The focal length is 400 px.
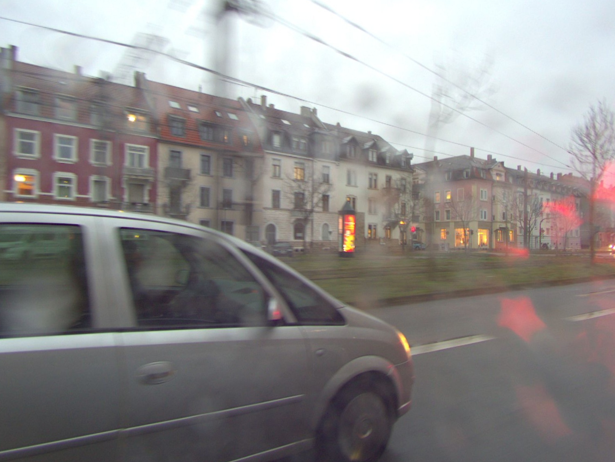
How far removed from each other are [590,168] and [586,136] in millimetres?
1551

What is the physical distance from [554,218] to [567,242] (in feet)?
10.8

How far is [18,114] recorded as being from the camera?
31517 millimetres

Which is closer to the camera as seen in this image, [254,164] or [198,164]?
[254,164]

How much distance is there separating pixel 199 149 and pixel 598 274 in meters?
34.8

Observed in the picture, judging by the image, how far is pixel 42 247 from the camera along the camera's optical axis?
1751 millimetres

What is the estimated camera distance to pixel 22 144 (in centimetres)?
3185

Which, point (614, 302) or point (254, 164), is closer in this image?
point (254, 164)

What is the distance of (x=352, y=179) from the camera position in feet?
178

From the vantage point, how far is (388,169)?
5879cm

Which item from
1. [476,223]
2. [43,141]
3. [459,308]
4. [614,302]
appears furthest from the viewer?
[476,223]

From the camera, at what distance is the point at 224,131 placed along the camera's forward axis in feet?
24.8

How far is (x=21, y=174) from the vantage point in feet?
118

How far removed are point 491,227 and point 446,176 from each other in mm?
12113

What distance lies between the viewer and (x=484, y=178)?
2903 inches

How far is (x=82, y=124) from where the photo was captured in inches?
1353

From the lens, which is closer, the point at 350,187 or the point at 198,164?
the point at 198,164

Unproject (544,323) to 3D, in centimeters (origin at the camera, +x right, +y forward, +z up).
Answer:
(404, 702, -152)

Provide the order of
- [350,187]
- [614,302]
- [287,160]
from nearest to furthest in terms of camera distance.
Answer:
[614,302] → [287,160] → [350,187]

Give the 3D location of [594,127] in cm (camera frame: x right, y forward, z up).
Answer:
(1359, 1960, 470)

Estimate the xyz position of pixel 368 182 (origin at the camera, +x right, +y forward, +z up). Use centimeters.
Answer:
(840, 5611, 642)

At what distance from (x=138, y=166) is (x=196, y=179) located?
601 centimetres

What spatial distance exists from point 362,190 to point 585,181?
35.5 m
